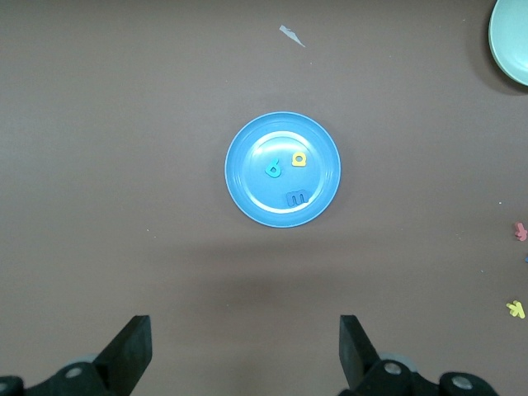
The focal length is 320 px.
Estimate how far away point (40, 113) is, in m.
0.573
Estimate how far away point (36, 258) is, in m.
0.598
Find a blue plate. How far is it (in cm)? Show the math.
Position in the image: (318, 176)
Edges: (224, 169), (341, 169)
Span in pixels = 341 − 224 = 117 px
Physical span ≈ 19.9 cm
Depth = focal length × physical span / span in pixels = 320 × 19.9 / 117 = 54.4 cm
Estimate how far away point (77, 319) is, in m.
0.607
